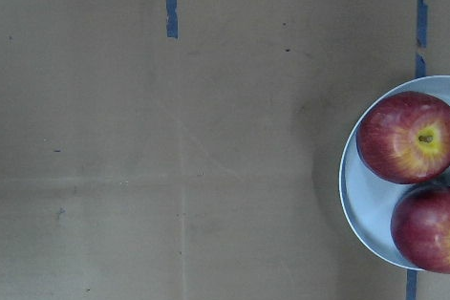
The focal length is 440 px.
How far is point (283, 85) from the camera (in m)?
0.422
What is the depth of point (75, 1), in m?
0.410
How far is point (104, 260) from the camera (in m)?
0.444
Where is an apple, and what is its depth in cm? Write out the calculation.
Pixel: (410, 134)
Edge pixels: (376, 104), (442, 170)
Apparent size = √((442 - 376)² + (170 - 104)²) = 93 px
Real size ≈ 7.7 cm
Depth = focal length × real size / apparent size = 440 × 7.7 / 93 = 36.4 cm
